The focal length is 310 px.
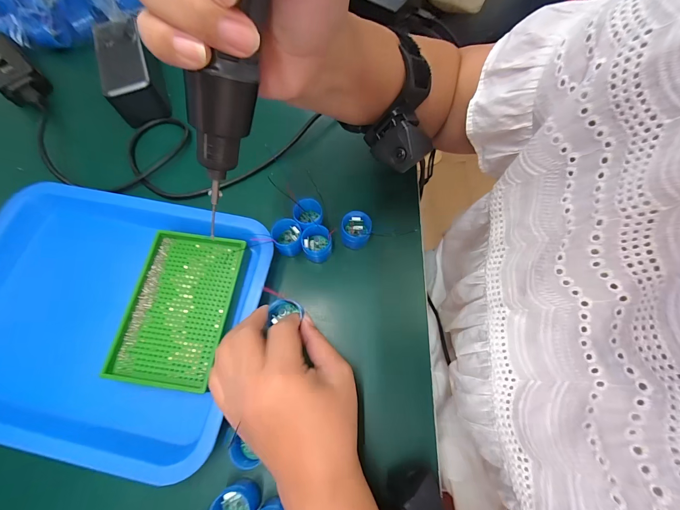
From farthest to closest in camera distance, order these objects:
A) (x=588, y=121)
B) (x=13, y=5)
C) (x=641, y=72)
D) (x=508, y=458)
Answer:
1. (x=13, y=5)
2. (x=508, y=458)
3. (x=588, y=121)
4. (x=641, y=72)

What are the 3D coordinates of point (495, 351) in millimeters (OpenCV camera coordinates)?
(118, 73, 232)

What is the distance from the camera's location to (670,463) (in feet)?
0.444

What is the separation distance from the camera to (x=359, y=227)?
317 millimetres

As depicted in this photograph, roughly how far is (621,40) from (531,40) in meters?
0.057

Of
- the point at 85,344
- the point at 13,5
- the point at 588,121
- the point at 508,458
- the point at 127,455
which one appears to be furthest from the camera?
the point at 13,5

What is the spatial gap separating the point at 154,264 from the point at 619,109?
1.212ft

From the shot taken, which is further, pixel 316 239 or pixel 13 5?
pixel 13 5

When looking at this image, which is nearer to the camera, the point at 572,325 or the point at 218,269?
the point at 572,325

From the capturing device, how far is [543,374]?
0.203m

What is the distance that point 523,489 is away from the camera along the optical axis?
0.193 meters

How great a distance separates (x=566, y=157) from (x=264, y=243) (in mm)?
243

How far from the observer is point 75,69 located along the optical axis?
44.0 centimetres

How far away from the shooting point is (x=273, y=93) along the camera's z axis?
6.43 inches

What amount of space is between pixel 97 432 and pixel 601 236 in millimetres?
391

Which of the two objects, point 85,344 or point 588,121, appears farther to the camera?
point 85,344

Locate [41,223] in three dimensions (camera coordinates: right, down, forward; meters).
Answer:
(-0.311, -0.032, 0.319)

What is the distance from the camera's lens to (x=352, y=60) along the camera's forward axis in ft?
0.575

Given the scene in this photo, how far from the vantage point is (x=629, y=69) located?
16.0cm

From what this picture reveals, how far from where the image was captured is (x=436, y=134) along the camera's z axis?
31.1cm

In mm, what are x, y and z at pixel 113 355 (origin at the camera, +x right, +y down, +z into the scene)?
(-196, 87, 264)

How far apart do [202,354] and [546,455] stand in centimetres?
25.9

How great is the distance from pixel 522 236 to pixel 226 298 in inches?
10.01
